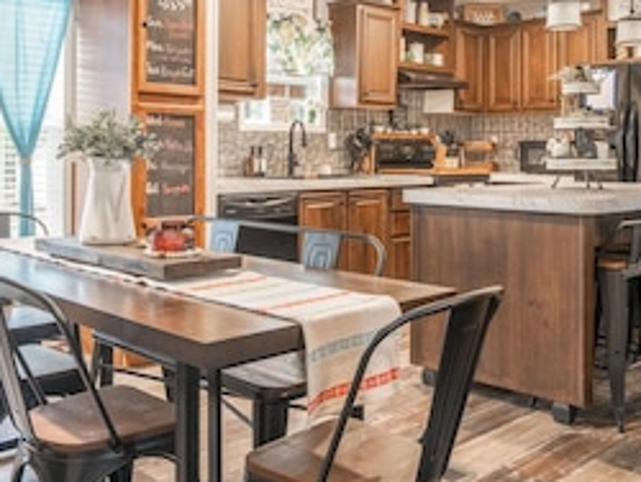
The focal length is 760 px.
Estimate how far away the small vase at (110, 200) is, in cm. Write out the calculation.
Edge pixels: (107, 157), (107, 244)
Real size ≈ 30.3 cm
Size in the image = 244 - 157 = 87 px
Depth = focal length * real size / size in the image = 760 * 30.3 / 87 = 264.7 cm
